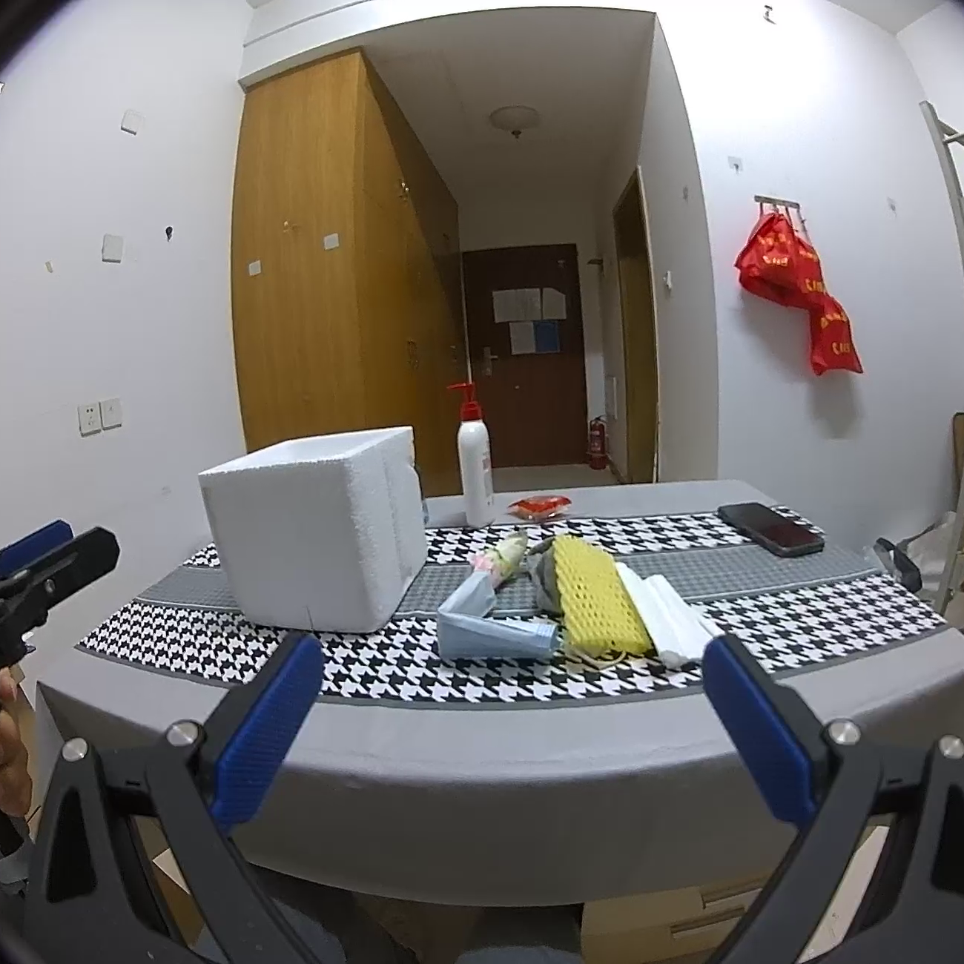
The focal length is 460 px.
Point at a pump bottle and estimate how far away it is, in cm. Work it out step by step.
Location: (476, 464)
Edge pixels: (465, 382), (483, 525)
Size in pixels = √((483 − 465)² + (525 − 382)²) = 144 px
Actual size ≈ 20.2 cm
Distance = focal length × actual size / size in pixels = 460 × 20.2 / 144 = 64.5 cm
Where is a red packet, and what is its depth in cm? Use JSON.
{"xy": [539, 506], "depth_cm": 64.2}
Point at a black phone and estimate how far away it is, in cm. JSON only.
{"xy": [771, 529], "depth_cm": 51.1}
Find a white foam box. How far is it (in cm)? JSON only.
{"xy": [315, 538], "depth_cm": 36.1}
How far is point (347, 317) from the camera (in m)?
1.524
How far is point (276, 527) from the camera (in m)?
0.362
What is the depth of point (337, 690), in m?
0.314
